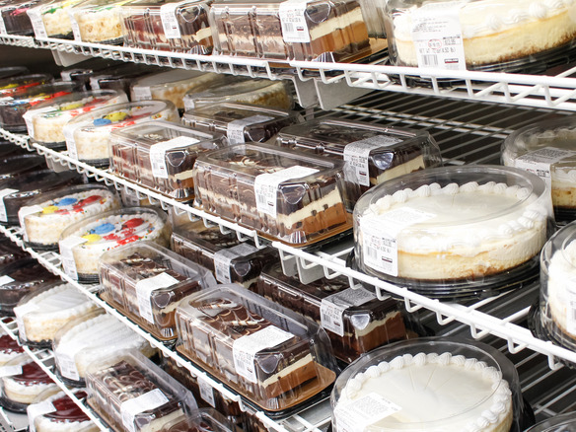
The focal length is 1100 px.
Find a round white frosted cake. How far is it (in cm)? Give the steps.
Position in the image: (463, 229)
Opposite edges: (356, 235), (545, 225)
Apparent size = √((545 − 356)² + (235 − 225)²) = 189 px
Actual size ≈ 23.5 cm
Distance from the camera = focal length × actual size / apparent size = 1100 × 23.5 / 189 = 136.8 cm
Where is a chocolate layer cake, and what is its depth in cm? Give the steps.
Position in the image: (355, 313)
Opposite edges: (260, 277), (402, 338)
Apparent size = √((402 − 260)² + (338 − 277)²) = 155 px
Actual size ≈ 24.5 cm
Distance from the camera = focal length × actual size / apparent size = 1100 × 24.5 / 155 = 173.9 cm
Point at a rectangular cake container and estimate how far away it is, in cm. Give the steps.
Position in the image: (370, 142)
Opposite edges: (277, 136), (439, 162)
Apparent size = √((439 − 277)² + (162 − 136)²) = 164 px
Actual size ≈ 25.9 cm
Distance from the camera = focal length × actual size / apparent size = 1100 × 25.9 / 164 = 173.7 cm
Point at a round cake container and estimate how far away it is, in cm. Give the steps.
Position in the image: (464, 229)
Opposite edges: (355, 235), (552, 223)
Apparent size = √((552 − 355)² + (235 − 223)²) = 197 px
Actual size ≈ 24.6 cm
Distance from the camera = focal length × actual size / apparent size = 1100 × 24.6 / 197 = 137.4 cm
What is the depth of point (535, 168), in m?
1.50
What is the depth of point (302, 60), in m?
1.54
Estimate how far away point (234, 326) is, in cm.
175.1
